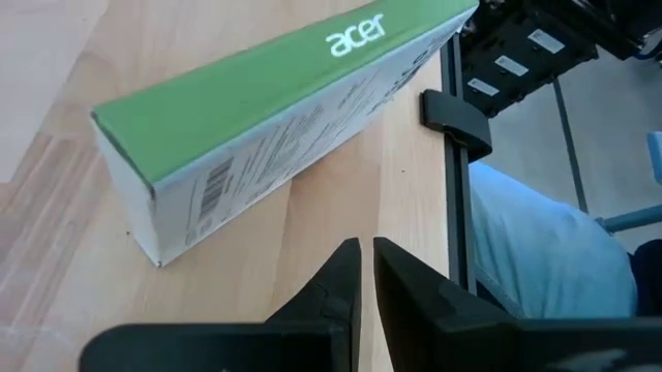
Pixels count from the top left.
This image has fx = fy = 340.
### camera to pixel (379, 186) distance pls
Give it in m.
0.175 m.

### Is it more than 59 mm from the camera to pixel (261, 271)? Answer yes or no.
Yes.

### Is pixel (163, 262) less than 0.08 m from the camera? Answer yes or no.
No.

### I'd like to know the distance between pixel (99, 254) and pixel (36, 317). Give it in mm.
23 mm.

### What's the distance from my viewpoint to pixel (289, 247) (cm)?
14.2 cm.

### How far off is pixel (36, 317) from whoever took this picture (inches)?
4.0 in.

